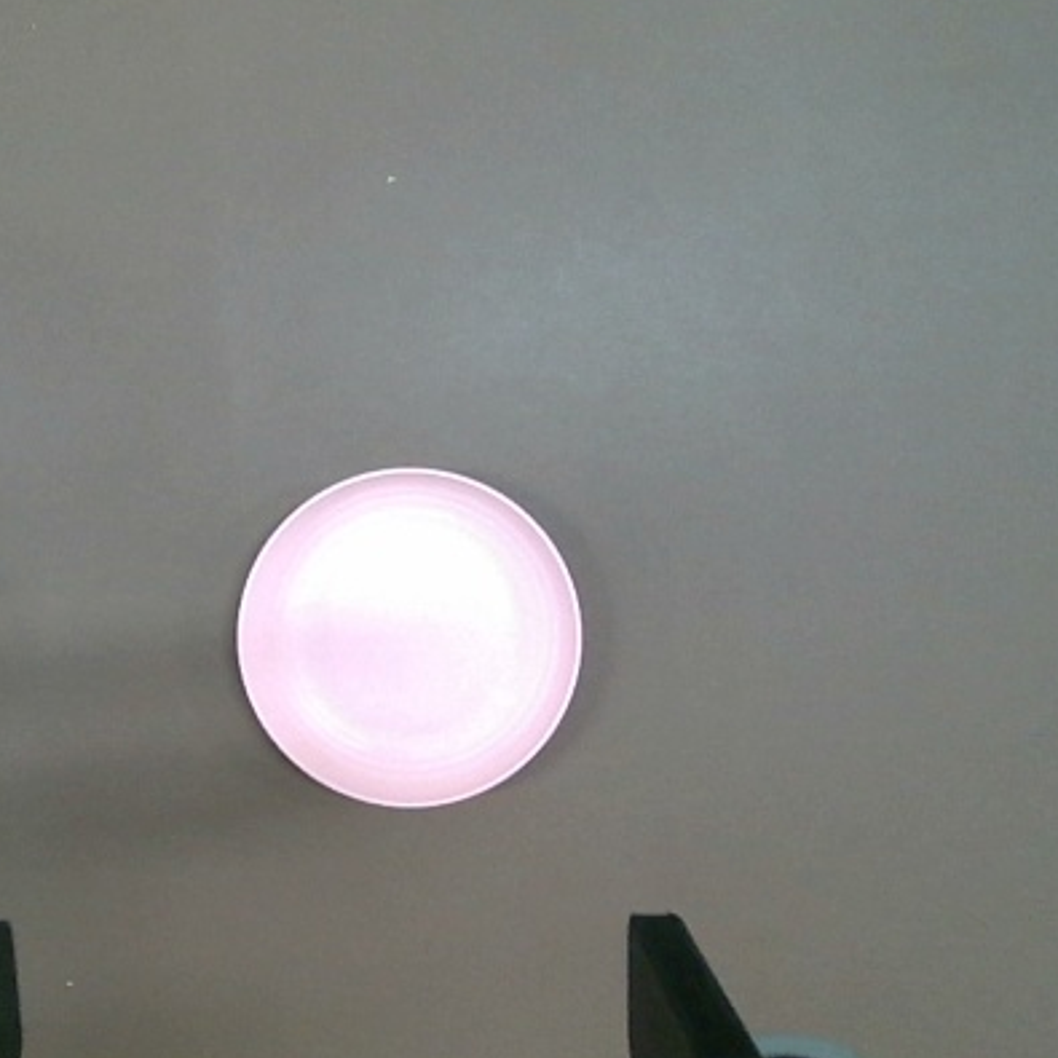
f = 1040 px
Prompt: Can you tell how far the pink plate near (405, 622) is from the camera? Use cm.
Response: 61.0

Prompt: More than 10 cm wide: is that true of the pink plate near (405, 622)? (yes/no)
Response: yes

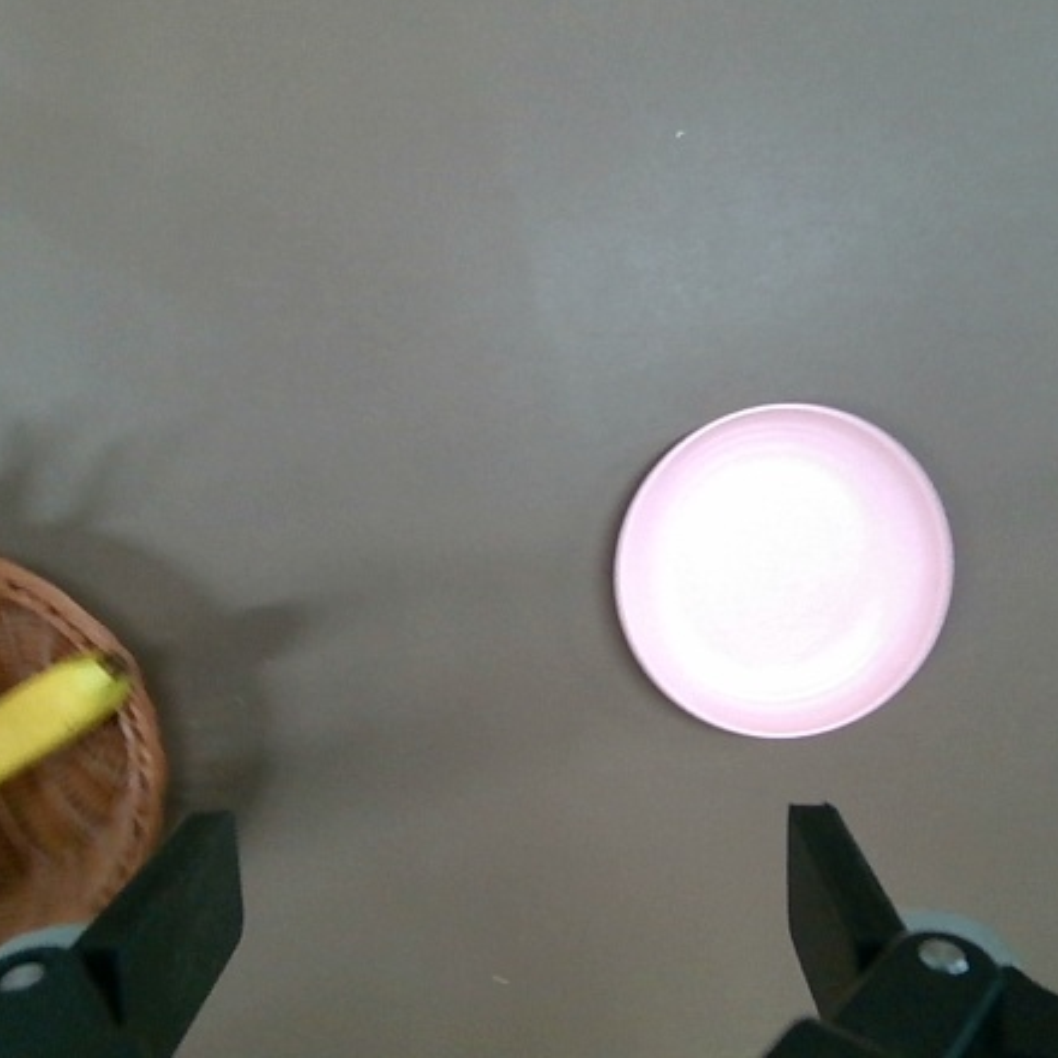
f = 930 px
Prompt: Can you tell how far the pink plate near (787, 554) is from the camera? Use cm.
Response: 55.7

